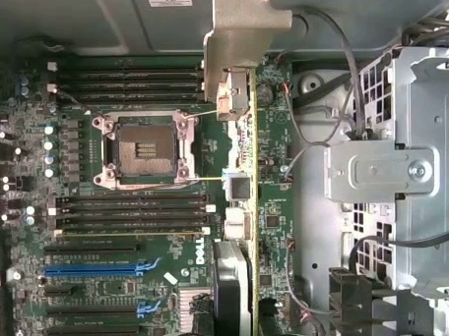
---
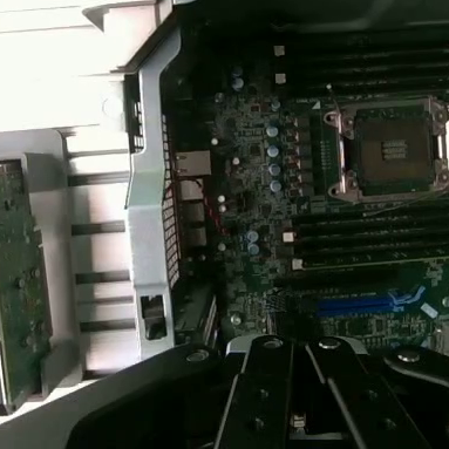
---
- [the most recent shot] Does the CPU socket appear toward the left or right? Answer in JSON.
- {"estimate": "right"}
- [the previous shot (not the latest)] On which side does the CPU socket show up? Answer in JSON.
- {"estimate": "left"}
